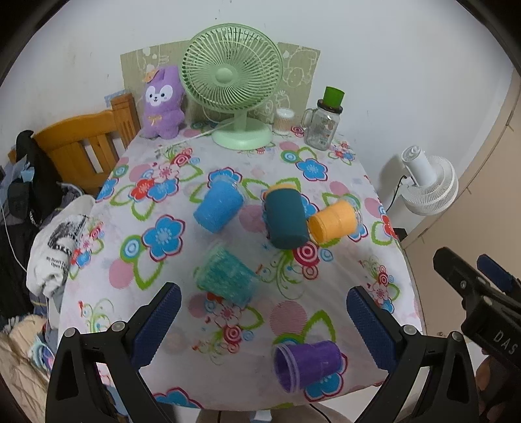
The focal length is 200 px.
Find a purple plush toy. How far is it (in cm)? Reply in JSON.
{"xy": [162, 102], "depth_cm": 41.8}
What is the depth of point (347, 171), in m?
0.499
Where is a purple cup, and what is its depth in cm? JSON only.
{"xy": [306, 366], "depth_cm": 18.4}
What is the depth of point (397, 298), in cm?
30.7
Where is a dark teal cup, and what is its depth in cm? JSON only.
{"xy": [287, 219], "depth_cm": 31.9}
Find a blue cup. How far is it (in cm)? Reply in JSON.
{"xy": [218, 205], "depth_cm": 31.8}
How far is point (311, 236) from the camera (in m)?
0.364
